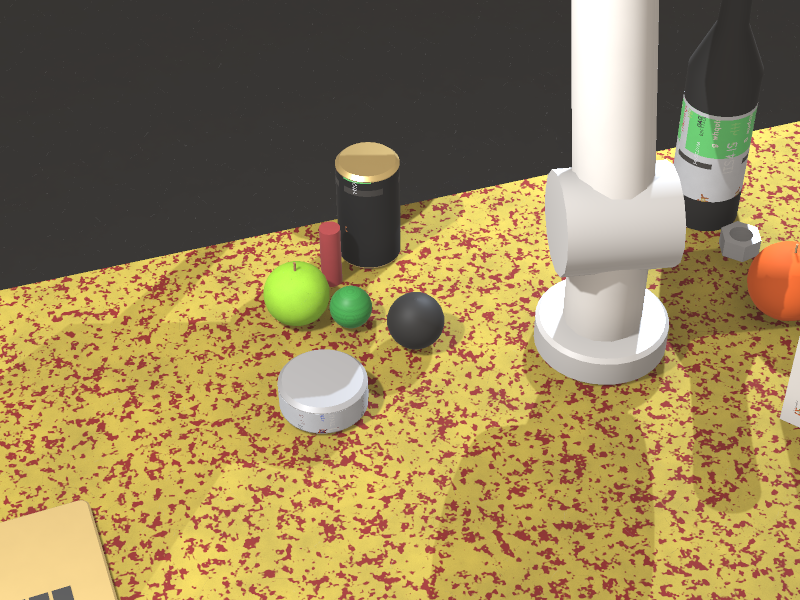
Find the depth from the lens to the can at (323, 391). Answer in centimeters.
136
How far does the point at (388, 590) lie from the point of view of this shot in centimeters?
123
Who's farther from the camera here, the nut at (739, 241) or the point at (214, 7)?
point at (214, 7)
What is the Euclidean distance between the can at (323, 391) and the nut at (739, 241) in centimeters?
49
